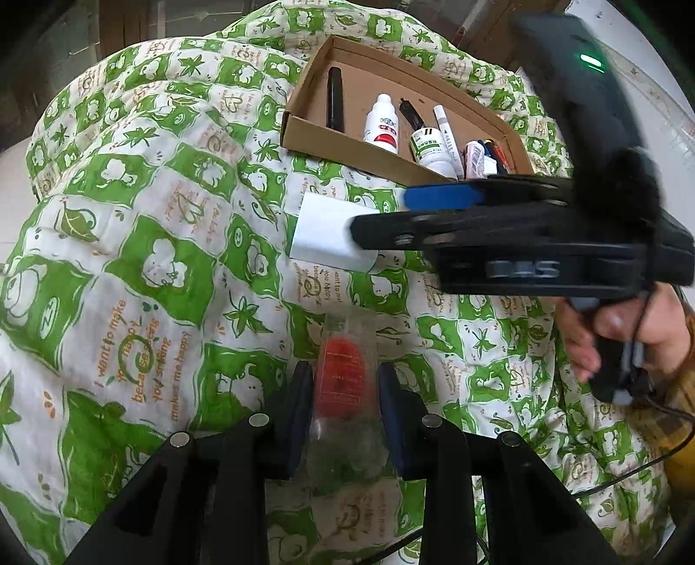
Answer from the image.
Prompt: What's the distance from my viewpoint to the red label seen at (x=343, y=348) in inches? Round it. Reply in plain English.
Response: From where the picture was taken, the red label seen at (x=343, y=348) is about 4 inches away.

Prompt: Depth to the point at (x=453, y=154), please. Answer in inches. Round it. Reply in plain English.
Response: The point at (x=453, y=154) lies at roughly 9 inches from the camera.

Prompt: Depth order question: does the point at (x=418, y=189) come after the black marker seen at (x=335, y=98) going away from the camera? (Y/N)
Response: N.

Prompt: Distance of the green-and-white quilt seen at (x=152, y=261) from the lens in inches? Round it. Reply in plain English.
Response: The z-distance from the camera to the green-and-white quilt seen at (x=152, y=261) is 3 inches.

Prompt: Compute the depth of the shallow cardboard box seen at (x=348, y=148) in camera coordinates. Answer in inches. Round it. Reply in plain English.
Response: Relative to the camera, the shallow cardboard box seen at (x=348, y=148) sits at a depth of 7 inches.

